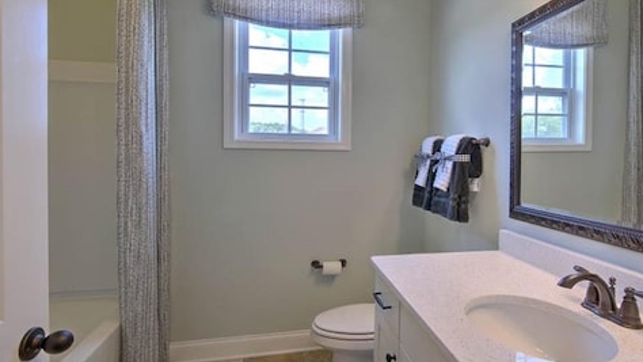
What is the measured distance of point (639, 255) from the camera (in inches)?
37.8

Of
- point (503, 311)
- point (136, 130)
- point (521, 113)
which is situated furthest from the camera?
point (136, 130)

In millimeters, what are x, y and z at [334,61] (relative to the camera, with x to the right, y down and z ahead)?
(93, -789, 2421)

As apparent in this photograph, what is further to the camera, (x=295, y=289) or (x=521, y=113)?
(x=295, y=289)

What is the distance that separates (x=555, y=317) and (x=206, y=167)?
193 centimetres

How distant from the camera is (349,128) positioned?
2.40m

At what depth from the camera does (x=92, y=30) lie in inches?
89.6

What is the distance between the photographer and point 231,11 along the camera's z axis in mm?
2200

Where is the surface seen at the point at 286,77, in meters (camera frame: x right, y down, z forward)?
(-0.21, -0.66, 2.40)

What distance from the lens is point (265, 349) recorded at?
2.43 metres

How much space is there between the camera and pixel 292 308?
8.06ft

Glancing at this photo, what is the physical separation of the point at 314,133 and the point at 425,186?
0.81m

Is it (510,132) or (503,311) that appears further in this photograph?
(510,132)

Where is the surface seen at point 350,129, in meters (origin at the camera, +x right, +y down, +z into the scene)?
(0.20, -0.34, 2.40)

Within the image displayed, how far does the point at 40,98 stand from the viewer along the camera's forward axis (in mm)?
847

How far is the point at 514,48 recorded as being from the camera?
1.48 meters

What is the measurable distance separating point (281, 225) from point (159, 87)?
1.04m

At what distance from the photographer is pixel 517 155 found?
1.49 m

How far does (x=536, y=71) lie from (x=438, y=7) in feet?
3.71

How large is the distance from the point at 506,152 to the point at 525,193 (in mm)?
217

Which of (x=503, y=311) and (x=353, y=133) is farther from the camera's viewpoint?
(x=353, y=133)

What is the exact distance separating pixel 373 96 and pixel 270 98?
2.18 ft

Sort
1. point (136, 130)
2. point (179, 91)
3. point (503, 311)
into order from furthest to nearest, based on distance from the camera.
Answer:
1. point (179, 91)
2. point (136, 130)
3. point (503, 311)
